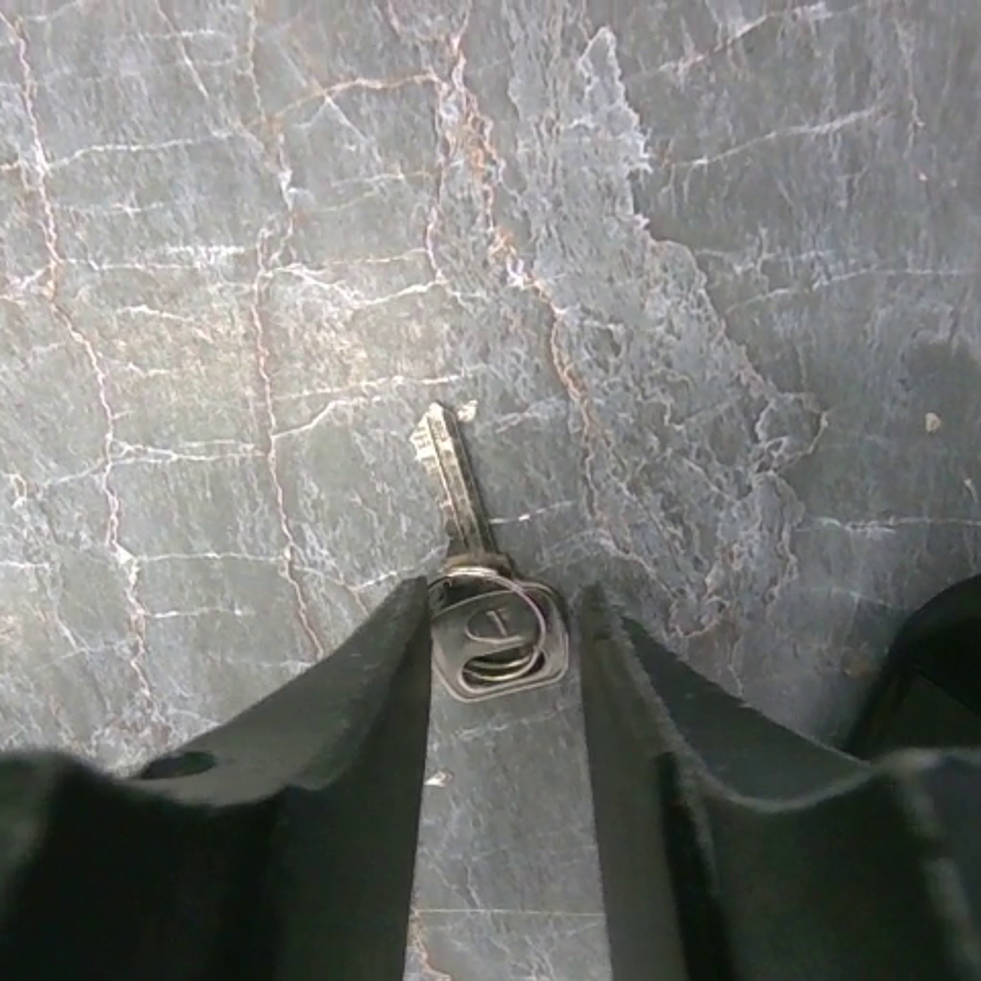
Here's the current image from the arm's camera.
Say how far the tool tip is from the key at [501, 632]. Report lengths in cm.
0.9 centimetres
